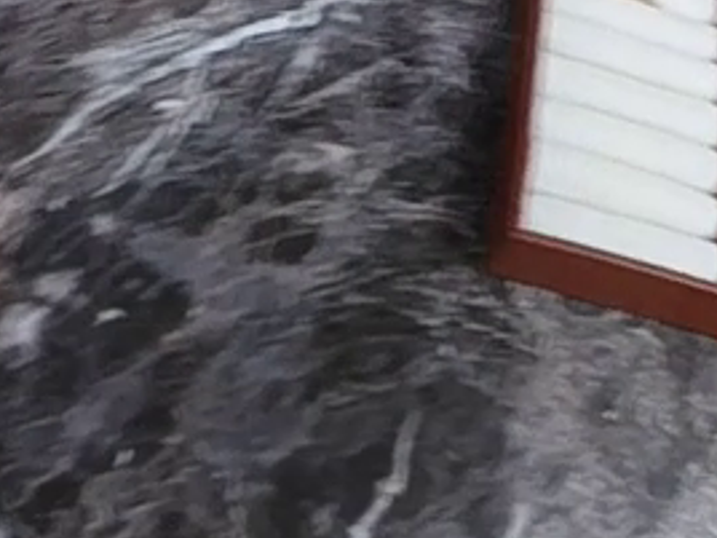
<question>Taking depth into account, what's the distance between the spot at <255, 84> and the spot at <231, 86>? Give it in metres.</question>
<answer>roughly 0.007 m</answer>
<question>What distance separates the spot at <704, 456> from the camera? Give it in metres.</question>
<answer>roughly 0.229 m</answer>
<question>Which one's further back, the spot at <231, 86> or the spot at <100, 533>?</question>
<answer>the spot at <231, 86></answer>
